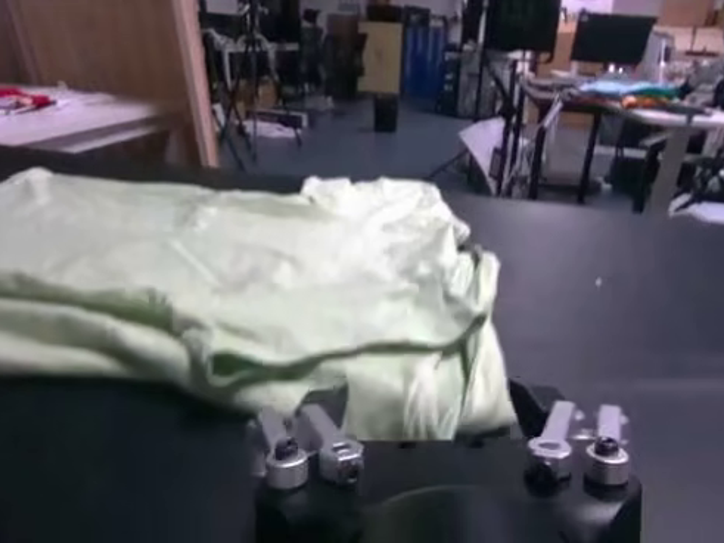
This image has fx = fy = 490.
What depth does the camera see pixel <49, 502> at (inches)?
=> roughly 8.4 in
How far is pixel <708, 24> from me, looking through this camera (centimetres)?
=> roughly 526.0 cm
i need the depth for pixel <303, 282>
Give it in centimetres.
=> roughly 35.2 cm
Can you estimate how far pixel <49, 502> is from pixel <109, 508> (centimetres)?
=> roughly 2.6 cm
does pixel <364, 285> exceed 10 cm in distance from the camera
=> yes
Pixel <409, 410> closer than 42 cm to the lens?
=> yes
